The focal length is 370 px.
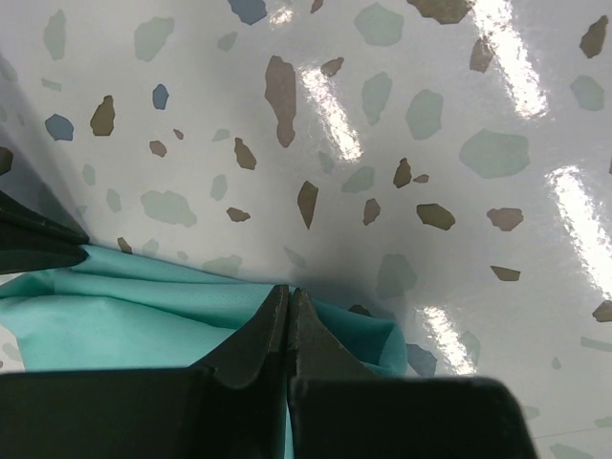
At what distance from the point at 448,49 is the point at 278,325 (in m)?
0.099

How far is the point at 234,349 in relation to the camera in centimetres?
8.4

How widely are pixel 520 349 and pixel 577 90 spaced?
3.60 inches

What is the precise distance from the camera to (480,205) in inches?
5.02

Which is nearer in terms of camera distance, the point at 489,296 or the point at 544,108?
the point at 544,108

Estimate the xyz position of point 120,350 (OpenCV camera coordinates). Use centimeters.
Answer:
(-9.6, 5.9, 18.5)

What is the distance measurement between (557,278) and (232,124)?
0.427ft

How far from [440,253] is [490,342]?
0.041 meters

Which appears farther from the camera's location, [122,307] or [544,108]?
[122,307]

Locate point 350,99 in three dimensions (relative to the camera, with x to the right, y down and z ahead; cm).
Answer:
(1.3, -4.6, 12.9)

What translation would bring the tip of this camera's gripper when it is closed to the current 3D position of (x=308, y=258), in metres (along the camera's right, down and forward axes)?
(0.007, -0.014, 0.004)

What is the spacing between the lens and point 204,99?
0.144 meters

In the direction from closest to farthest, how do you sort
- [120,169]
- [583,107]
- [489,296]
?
1. [583,107]
2. [489,296]
3. [120,169]

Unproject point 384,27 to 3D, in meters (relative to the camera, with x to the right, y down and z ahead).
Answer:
(0.023, -0.066, 0.119)

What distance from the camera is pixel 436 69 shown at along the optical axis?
0.389 ft

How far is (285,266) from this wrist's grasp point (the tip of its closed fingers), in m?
0.013

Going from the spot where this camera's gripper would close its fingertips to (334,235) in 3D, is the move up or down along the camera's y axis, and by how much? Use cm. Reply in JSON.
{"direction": "up", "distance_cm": 2.3}

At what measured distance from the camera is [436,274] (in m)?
0.140

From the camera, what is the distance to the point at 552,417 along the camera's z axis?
144 millimetres

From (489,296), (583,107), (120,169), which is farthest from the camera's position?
(120,169)

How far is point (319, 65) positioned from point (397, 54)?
0.026 meters

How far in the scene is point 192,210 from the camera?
16.1cm

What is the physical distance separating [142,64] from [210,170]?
0.160 feet

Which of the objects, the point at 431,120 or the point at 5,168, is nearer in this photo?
the point at 431,120

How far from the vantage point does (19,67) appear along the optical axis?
16.3 cm

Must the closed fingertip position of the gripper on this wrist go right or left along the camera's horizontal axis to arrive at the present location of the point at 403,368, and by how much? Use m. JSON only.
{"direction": "right", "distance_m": 0.045}

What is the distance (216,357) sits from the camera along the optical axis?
0.080 m
